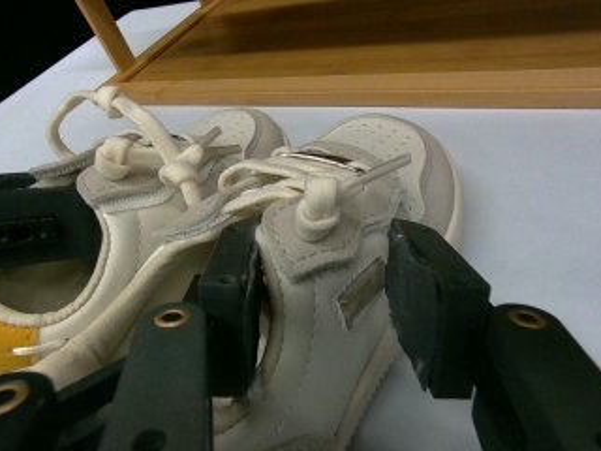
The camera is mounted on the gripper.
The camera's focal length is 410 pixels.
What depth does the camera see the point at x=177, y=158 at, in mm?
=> Estimated at 138 mm.
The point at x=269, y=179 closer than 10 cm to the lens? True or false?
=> False.
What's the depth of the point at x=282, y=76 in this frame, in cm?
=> Somewhere near 27.9 cm.
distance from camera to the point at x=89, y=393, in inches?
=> Looks like 2.4 in.
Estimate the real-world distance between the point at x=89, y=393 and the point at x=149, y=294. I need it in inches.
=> The distance is about 1.6 in.
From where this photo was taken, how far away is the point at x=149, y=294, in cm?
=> The depth is 10.1 cm.
